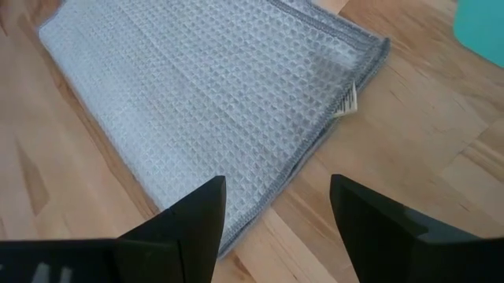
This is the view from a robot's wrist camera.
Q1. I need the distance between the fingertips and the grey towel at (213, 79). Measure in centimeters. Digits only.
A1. 13.7

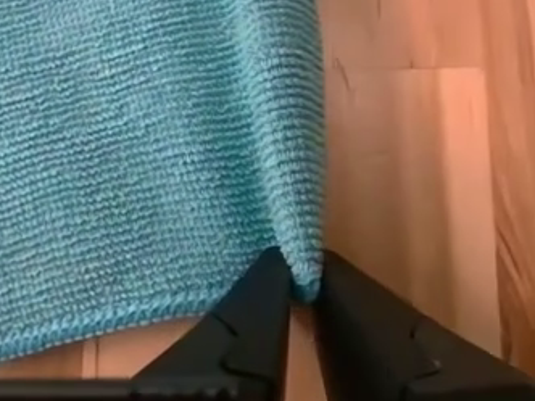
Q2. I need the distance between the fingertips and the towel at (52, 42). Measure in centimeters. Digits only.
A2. 7.4

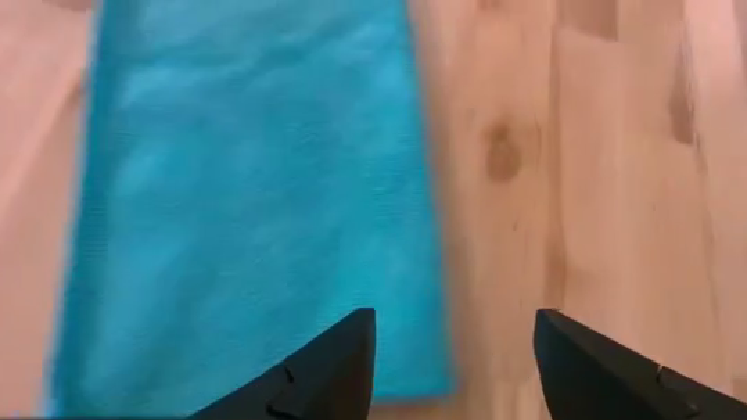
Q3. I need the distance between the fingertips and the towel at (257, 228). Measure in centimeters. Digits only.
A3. 11.4

